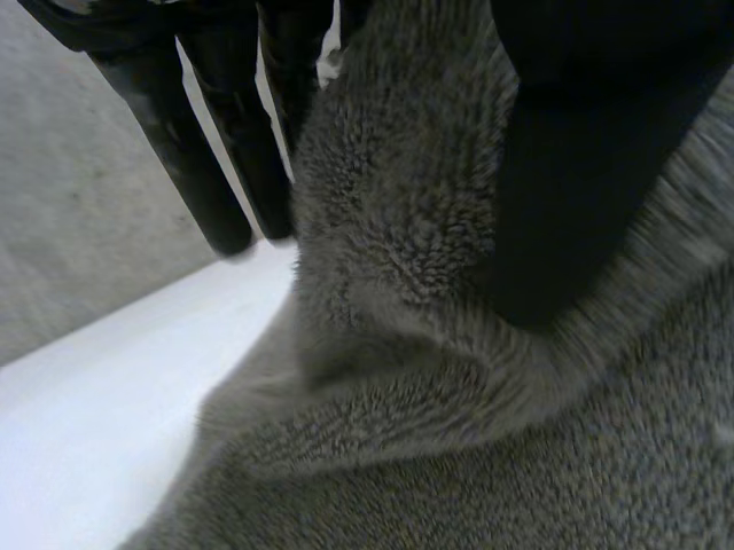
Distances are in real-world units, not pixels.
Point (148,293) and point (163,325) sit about 16.5 centimeters from each other.
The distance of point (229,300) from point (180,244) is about 21.6 centimeters.
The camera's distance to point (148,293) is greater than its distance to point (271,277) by 10.8 centimeters.
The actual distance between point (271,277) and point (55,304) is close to 27.3 centimeters.
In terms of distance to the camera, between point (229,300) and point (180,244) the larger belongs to point (180,244).
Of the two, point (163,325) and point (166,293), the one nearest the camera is point (163,325).
